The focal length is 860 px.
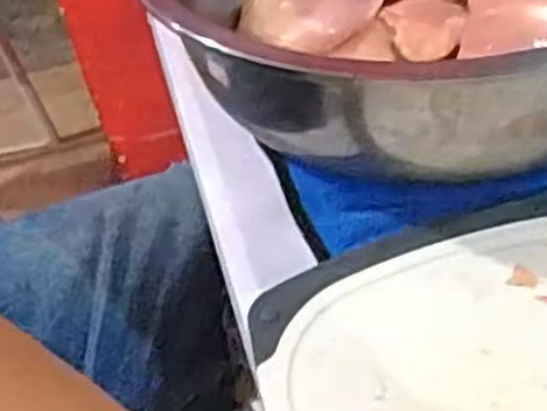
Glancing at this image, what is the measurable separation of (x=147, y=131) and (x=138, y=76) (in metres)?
0.087

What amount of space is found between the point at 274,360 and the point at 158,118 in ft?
2.247

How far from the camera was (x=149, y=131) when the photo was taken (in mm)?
1083

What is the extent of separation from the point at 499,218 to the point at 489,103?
9.5 cm

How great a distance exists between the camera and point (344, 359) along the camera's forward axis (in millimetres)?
415

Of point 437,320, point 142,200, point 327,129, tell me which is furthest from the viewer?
point 142,200

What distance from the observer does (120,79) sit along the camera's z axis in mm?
1033

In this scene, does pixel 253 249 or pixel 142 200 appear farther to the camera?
pixel 142 200

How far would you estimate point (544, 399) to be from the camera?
0.387 meters

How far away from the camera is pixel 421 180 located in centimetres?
48.0

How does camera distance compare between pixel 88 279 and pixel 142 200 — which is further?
pixel 142 200

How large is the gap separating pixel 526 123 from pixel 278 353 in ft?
0.591

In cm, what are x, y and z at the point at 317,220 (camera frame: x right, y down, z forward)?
(2.6, 0.8, 48.9)

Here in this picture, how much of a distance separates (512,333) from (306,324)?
0.330ft

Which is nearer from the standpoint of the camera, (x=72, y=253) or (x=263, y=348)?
(x=263, y=348)

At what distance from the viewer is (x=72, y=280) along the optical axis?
49.3cm

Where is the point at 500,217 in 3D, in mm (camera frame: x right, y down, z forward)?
(124, 6, 461)

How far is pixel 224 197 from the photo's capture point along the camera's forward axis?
519mm

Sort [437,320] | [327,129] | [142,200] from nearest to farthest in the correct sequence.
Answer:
[437,320], [327,129], [142,200]

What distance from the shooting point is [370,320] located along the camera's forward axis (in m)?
0.427

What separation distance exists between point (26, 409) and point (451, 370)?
206 mm

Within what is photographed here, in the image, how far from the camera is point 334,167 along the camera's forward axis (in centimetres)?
49.4

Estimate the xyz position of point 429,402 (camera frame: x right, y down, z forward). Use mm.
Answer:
(72, 89, 394)
